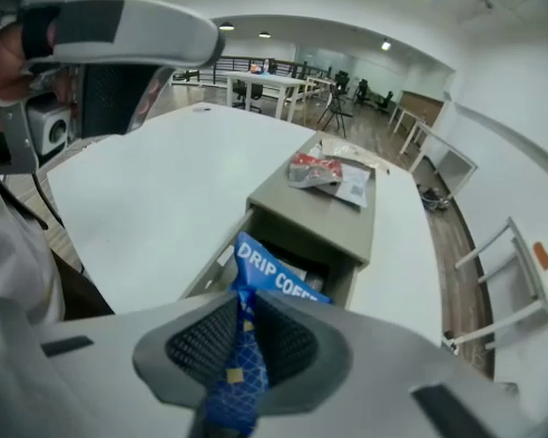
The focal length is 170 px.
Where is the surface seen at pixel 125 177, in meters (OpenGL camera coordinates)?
(-0.261, 0.071, -0.224)

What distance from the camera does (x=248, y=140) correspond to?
0.365 m

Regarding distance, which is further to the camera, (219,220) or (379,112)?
(379,112)

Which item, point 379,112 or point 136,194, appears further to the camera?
point 379,112

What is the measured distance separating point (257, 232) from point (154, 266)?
0.120m

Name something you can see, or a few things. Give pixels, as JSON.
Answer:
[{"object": "blue drip coffee packet", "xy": [274, 273]}]

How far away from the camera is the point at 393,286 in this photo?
0.629 ft

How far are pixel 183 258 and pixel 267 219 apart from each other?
0.102 m

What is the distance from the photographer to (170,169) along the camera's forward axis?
10.05 inches

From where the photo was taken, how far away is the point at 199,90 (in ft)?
11.652

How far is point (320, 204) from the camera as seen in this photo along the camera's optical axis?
156 millimetres

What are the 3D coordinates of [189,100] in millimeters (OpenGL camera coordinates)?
(-1815, 2656, -2958)

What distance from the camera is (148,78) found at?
0.062 m

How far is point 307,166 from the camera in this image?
0.180 meters

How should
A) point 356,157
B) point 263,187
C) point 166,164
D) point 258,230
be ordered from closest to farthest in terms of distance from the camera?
1. point 263,187
2. point 258,230
3. point 356,157
4. point 166,164

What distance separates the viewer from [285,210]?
0.467 feet

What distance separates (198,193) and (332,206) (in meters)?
0.185

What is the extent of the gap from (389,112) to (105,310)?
8175mm
